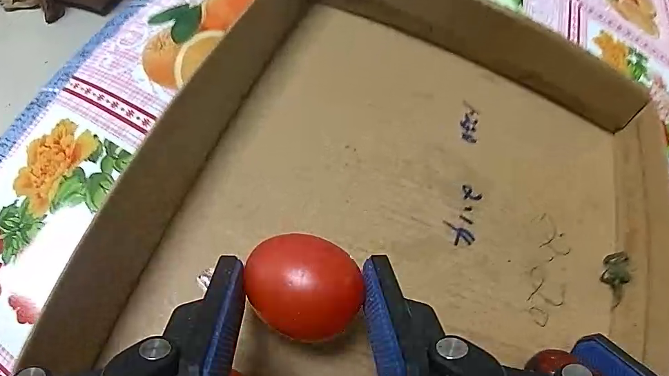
Input: Is the round red tomato near (306, 289)'s width bigger than 5.3 cm? Write 1 for yes and 0 for no.
Output: 0
Input: Can you tell how far the shallow brown cardboard tray near (321, 121) is from the camera? Answer in a sentence.
Output: The depth at the shallow brown cardboard tray near (321, 121) is 18.0 cm.
